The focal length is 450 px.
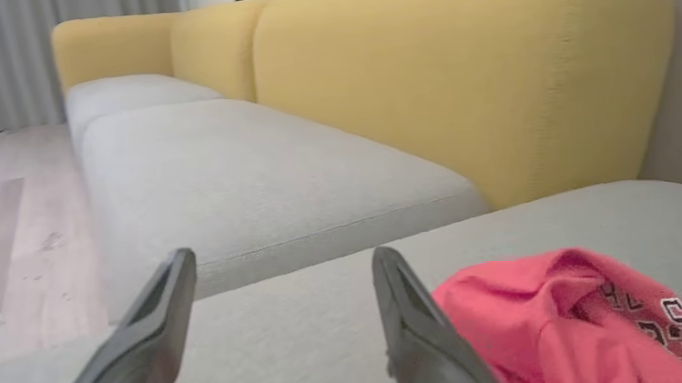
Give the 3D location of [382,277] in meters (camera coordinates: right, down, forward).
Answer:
(0.009, 0.019, 0.098)

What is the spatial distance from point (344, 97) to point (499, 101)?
448mm

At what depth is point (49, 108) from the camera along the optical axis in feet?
9.825

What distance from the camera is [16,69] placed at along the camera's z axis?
9.253ft

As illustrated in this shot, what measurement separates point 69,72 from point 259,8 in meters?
1.433

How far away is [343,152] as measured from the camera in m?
0.837

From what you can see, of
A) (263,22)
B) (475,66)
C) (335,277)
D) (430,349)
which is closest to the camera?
(430,349)

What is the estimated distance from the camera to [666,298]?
23.4 centimetres

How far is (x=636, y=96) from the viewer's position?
2.559 feet

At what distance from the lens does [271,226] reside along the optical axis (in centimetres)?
57.3

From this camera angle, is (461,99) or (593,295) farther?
(461,99)

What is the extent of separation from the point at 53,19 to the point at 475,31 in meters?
3.145

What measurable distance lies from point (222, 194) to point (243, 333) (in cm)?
34.2

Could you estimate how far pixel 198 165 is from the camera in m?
0.748

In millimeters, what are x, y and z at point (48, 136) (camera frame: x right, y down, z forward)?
(-1845, -362, 2632)

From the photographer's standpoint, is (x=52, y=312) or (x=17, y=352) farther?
(x=52, y=312)

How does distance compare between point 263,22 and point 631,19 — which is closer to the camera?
point 631,19

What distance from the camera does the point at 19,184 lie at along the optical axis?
1.781 meters

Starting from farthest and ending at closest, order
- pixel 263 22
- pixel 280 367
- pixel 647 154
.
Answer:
pixel 263 22
pixel 647 154
pixel 280 367

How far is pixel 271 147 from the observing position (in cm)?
83.7

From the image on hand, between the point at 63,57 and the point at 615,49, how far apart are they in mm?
2546

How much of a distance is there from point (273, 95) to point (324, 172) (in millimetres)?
835

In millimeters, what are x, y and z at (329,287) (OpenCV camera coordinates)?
(-10, 83, 377)
